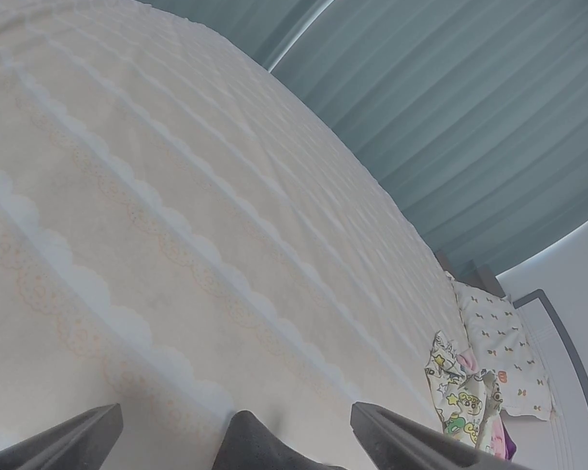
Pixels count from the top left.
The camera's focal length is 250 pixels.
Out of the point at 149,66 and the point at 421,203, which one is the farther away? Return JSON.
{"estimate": "point at 421,203"}
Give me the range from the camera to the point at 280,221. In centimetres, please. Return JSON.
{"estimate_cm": 26.0}
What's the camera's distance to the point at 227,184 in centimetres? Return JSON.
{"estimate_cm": 23.1}
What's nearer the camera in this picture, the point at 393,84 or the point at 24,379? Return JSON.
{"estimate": "point at 24,379"}
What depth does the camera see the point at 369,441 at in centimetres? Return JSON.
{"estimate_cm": 7.0}
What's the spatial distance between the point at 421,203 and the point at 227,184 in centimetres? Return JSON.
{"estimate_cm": 144.4}
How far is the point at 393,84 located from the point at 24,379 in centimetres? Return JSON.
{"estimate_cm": 154.2}
